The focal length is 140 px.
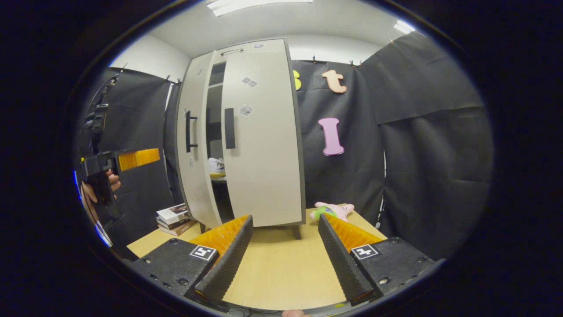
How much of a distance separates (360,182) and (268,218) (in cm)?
85.5

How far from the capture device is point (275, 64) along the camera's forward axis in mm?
439

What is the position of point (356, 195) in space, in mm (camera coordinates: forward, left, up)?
(1008, -595, -311)

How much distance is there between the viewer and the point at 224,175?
520mm

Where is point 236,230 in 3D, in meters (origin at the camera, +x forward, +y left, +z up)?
(0.112, 0.043, -0.072)

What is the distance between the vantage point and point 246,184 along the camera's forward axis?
0.45 meters

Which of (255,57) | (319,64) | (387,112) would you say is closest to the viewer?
(255,57)

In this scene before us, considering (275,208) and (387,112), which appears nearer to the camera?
(275,208)

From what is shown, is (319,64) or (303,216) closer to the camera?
(303,216)

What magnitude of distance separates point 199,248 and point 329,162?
101.0cm

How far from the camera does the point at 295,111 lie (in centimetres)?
48.3

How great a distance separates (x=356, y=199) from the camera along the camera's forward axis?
1.01 metres

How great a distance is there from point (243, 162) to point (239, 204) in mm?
168

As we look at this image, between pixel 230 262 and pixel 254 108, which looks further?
pixel 254 108

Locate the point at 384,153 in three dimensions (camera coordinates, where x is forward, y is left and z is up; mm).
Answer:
(946, -838, 80)

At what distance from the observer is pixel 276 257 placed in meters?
0.41

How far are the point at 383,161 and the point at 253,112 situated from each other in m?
1.08

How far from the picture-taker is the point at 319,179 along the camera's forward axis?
3.288 ft

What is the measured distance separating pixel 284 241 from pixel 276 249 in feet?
0.22

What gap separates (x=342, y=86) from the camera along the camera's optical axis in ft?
3.16

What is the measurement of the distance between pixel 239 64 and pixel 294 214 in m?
0.69

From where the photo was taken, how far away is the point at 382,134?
2.947 feet

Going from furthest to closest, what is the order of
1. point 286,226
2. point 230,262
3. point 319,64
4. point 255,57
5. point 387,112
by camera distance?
point 319,64 → point 387,112 → point 286,226 → point 255,57 → point 230,262
